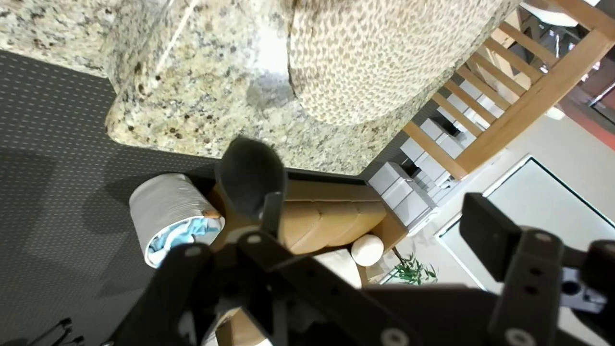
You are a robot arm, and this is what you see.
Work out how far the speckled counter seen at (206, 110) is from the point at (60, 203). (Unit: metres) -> 1.62
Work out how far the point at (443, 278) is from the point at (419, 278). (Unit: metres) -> 0.59
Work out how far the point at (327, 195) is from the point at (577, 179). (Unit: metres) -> 3.34
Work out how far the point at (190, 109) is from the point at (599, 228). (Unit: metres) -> 4.99
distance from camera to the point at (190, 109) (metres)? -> 0.35
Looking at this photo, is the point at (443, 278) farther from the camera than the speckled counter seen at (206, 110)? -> yes
